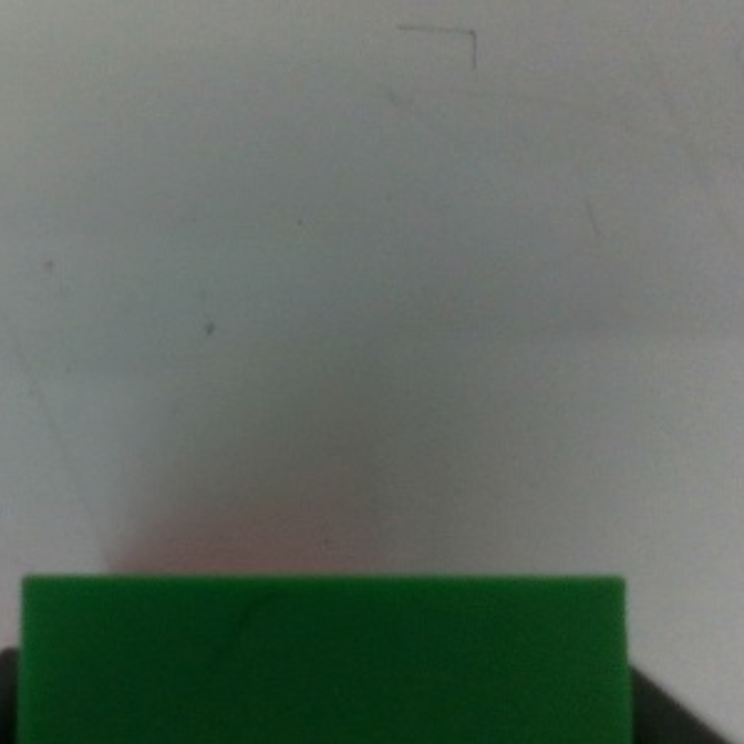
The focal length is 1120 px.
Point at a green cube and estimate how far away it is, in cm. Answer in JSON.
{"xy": [298, 732], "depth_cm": 9.9}
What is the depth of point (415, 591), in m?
0.102
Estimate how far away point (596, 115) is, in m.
0.206
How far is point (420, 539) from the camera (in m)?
0.189
